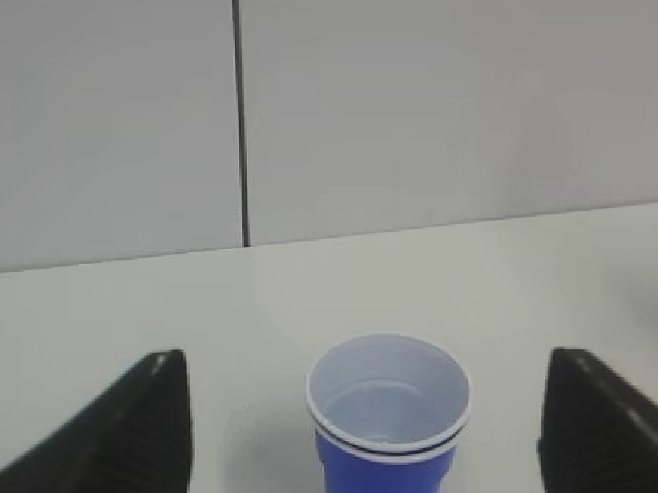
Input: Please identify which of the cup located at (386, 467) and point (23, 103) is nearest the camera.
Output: The cup located at (386, 467).
